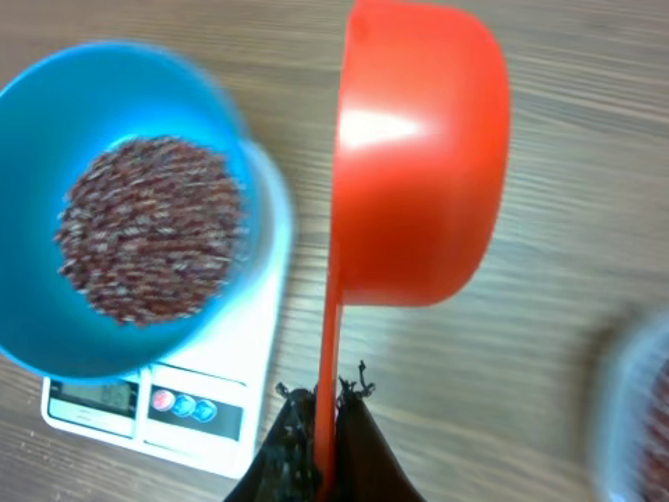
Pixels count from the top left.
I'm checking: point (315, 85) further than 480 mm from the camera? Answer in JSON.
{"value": false}
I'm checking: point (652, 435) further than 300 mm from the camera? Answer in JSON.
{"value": false}
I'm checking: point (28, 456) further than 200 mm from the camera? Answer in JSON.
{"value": true}
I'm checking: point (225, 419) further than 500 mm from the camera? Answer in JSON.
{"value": false}
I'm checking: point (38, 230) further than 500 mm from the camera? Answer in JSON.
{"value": false}
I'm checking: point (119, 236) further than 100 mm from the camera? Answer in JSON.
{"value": true}
